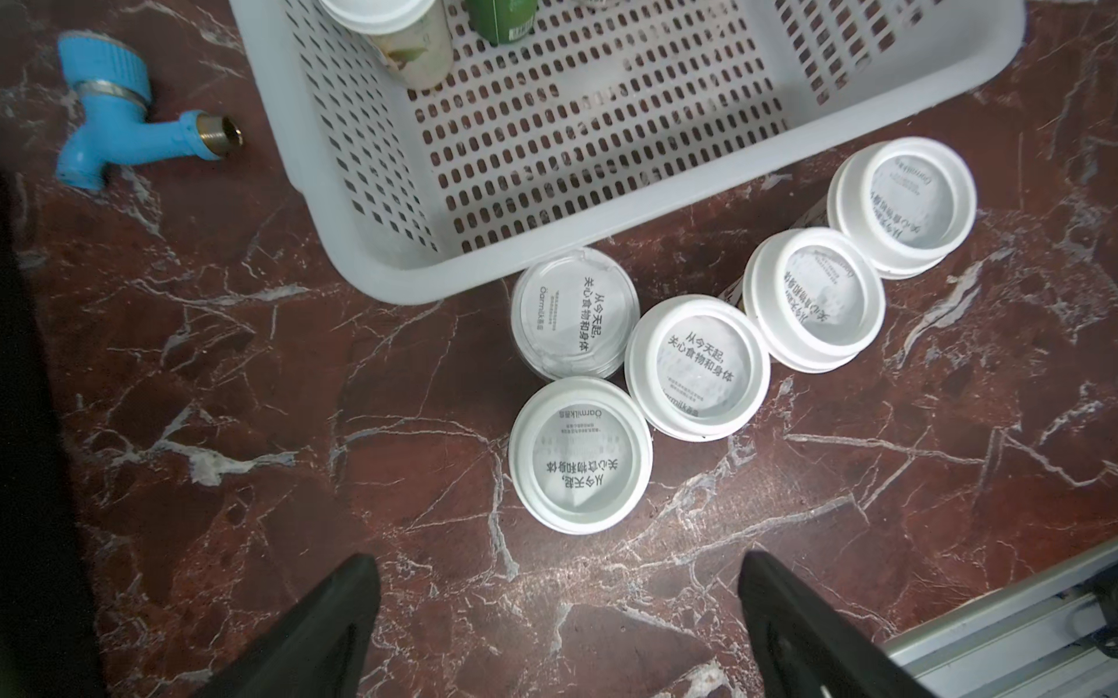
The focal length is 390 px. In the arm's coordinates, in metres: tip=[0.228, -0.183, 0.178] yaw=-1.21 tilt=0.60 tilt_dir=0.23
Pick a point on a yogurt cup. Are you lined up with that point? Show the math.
Yogurt cup: pixel (580, 442)
Spot straight below the gripper: (542, 486)
Error right in the picture ~ 0.020 m
Error up in the picture ~ 0.018 m
Picture right, in the arm's axes = (cos(yaw), sin(yaw)) = (cos(-1.21), sin(-1.21)) = (0.353, -0.936)
Picture up, in the arm's axes = (-sin(yaw), cos(yaw)) = (0.936, 0.353)
Move = error right * picture right + error up * picture up = 0.020 * (0.353, -0.936) + 0.018 * (0.936, 0.353) = (0.024, -0.012) m
Target = tip + move = (0.228, -0.183) + (0.024, -0.012) = (0.252, -0.195) m
Length of the move = sqrt(0.024**2 + (-0.012)**2) = 0.027 m
Lined up (within 0.02 m)? 0.027 >= 0.02, so no
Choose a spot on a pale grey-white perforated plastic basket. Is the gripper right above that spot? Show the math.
Pale grey-white perforated plastic basket: pixel (646, 103)
Spot straight below the gripper: (542, 486)
Error right in the picture ~ 0.079 m
Error up in the picture ~ 0.237 m
Picture right, in the arm's axes = (cos(yaw), sin(yaw)) = (cos(-1.21), sin(-1.21)) = (0.353, -0.936)
Picture up, in the arm's axes = (-sin(yaw), cos(yaw)) = (0.936, 0.353)
Move = error right * picture right + error up * picture up = 0.079 * (0.353, -0.936) + 0.237 * (0.936, 0.353) = (0.250, 0.010) m
Target = tip + move = (0.228, -0.183) + (0.250, 0.010) = (0.478, -0.173) m
Length of the move = sqrt(0.250**2 + 0.010**2) = 0.250 m
Lined up (within 0.02 m)? 0.250 >= 0.02, so no
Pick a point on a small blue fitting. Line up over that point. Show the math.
Small blue fitting: pixel (102, 66)
Spot straight below the gripper: (542, 486)
Error right in the picture ~ -0.267 m
Error up in the picture ~ 0.231 m
Picture right, in the arm's axes = (cos(yaw), sin(yaw)) = (cos(-1.21), sin(-1.21)) = (0.353, -0.936)
Picture up, in the arm's axes = (-sin(yaw), cos(yaw)) = (0.936, 0.353)
Move = error right * picture right + error up * picture up = -0.267 * (0.353, -0.936) + 0.231 * (0.936, 0.353) = (0.122, 0.331) m
Target = tip + move = (0.228, -0.183) + (0.122, 0.331) = (0.350, 0.148) m
Length of the move = sqrt(0.122**2 + 0.331**2) = 0.353 m
Lined up already (within 0.02 m)? 0.353 >= 0.02, so no
